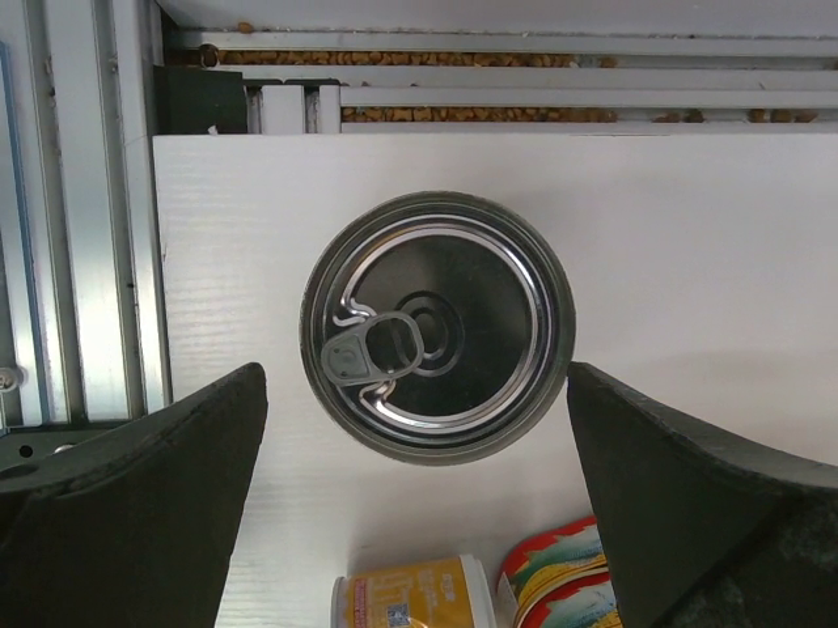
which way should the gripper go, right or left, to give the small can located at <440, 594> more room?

left

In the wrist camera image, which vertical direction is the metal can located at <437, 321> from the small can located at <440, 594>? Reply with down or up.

up

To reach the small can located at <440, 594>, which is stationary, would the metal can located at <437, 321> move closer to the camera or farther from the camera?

farther

